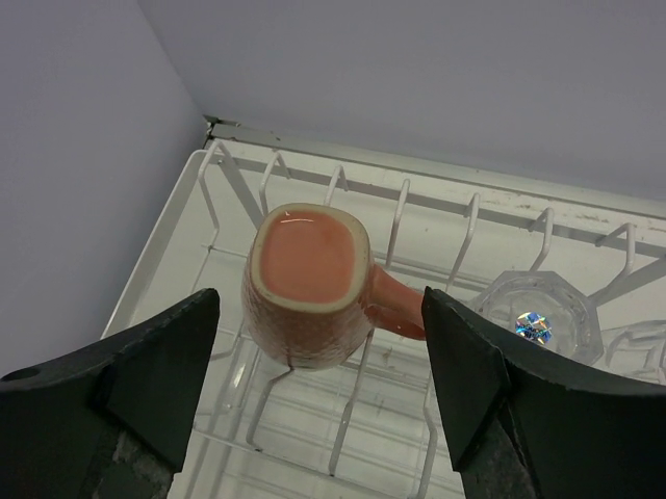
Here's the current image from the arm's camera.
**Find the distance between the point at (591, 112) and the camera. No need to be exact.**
Roughly 16in

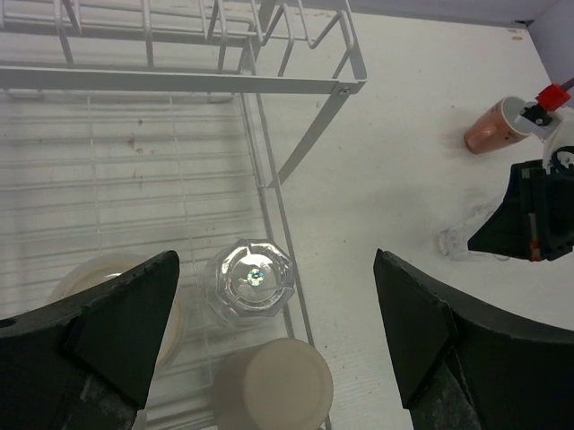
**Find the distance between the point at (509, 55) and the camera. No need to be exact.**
Roughly 28in

